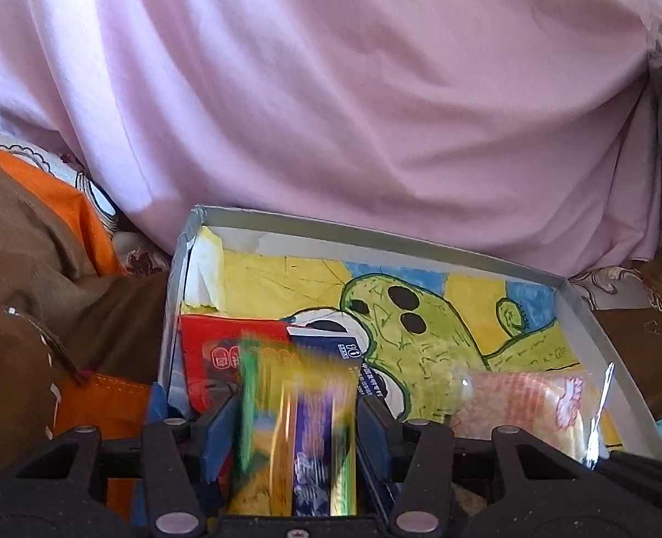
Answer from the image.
How far does the camera sit from the spot at pixel (x=607, y=354)? Roughly is fine.
=> ~30 centimeters
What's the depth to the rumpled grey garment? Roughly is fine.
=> The camera can't see the rumpled grey garment from here.
